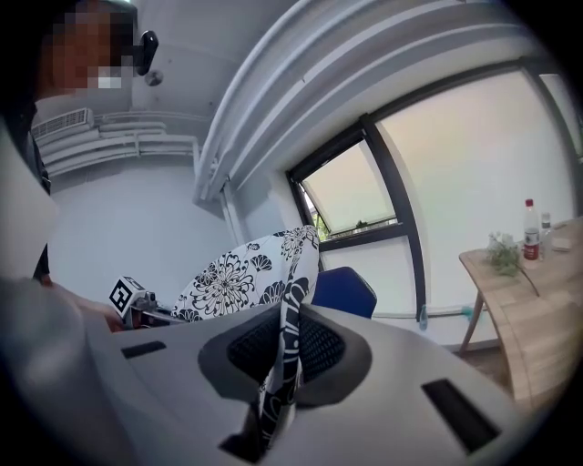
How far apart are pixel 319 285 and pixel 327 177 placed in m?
0.97

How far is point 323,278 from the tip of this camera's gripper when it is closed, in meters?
0.64

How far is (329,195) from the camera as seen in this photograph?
1.27 metres

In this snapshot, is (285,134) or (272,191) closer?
(285,134)

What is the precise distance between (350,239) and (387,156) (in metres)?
0.68

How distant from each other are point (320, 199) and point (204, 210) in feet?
4.79

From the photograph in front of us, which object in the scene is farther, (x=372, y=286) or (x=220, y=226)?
(x=220, y=226)

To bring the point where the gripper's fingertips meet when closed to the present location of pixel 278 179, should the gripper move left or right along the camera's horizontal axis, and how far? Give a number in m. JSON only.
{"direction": "left", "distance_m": 0.129}

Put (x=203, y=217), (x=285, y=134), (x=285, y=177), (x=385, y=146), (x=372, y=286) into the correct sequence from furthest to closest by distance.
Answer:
(x=203, y=217) → (x=285, y=177) → (x=372, y=286) → (x=285, y=134) → (x=385, y=146)

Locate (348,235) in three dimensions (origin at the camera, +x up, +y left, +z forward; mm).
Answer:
(-18, -467, 1111)

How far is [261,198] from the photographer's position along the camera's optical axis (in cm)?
123.3

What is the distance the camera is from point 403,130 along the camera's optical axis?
1.972ft

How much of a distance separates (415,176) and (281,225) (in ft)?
3.42

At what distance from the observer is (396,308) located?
947 millimetres

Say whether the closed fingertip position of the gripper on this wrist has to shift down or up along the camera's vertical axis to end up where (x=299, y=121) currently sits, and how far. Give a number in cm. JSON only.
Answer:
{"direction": "up", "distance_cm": 81.7}

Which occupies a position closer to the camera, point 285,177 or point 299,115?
point 299,115

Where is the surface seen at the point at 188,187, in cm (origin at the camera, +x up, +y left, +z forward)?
(58.9, 136.0, 148.9)

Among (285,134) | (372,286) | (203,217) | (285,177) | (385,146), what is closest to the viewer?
(385,146)

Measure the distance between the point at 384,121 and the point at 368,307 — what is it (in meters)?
1.11

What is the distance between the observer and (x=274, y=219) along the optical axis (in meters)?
1.19

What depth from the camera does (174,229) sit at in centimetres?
133.7

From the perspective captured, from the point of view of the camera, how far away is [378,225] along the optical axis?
0.95 metres

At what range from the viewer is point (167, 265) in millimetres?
1233

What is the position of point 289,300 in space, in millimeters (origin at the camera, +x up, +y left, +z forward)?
(-51, 3, 98)

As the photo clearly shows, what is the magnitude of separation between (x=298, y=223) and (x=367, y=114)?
1.04 meters

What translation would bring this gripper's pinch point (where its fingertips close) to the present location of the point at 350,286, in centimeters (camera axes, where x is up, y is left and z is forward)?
(-20.6, -28.6, 51.2)

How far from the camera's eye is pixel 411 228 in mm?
739
